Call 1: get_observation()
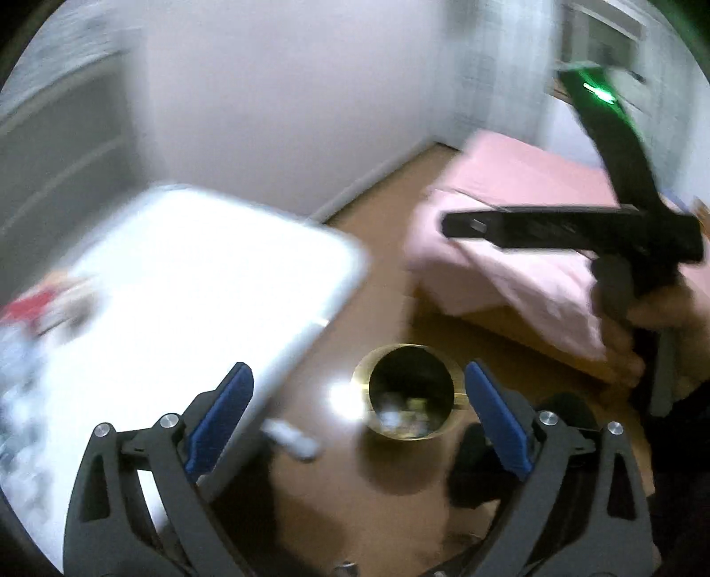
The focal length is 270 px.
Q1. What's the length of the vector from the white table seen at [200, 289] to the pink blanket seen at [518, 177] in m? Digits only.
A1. 1.361

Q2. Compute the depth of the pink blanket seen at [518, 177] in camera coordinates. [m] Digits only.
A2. 1.074

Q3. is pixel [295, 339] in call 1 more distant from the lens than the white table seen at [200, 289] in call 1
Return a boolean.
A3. False

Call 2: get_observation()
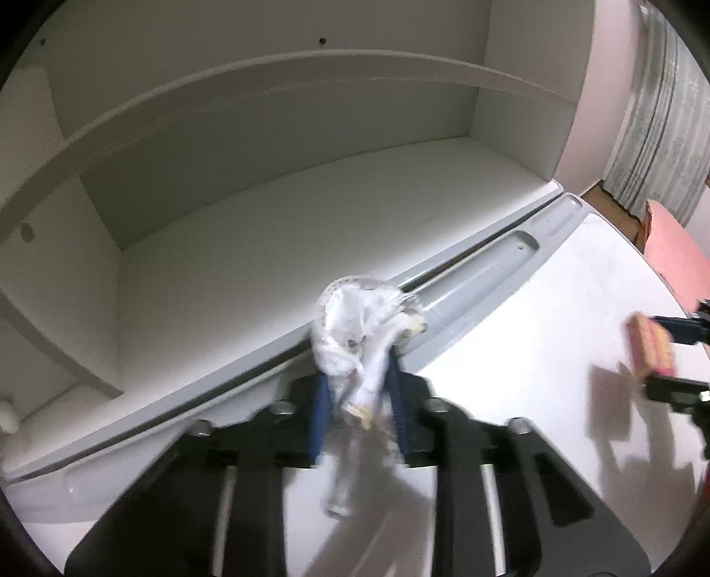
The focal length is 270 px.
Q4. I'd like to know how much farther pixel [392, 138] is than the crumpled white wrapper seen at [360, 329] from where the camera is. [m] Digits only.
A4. 0.167

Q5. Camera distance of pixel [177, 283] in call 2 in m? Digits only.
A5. 0.162

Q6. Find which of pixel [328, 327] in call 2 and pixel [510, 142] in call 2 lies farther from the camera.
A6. pixel [510, 142] in call 2

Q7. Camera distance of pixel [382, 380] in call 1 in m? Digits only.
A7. 0.742

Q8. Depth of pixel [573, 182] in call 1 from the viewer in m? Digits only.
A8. 1.207

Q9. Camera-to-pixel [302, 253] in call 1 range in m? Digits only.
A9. 0.267

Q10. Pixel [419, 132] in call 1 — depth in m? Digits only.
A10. 2.065

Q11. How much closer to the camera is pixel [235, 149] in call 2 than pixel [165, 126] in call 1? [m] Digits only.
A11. 0.270

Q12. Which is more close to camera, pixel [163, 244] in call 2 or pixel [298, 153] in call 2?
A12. pixel [163, 244] in call 2

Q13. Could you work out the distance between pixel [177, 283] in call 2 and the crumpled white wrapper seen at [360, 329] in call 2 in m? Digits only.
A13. 0.134

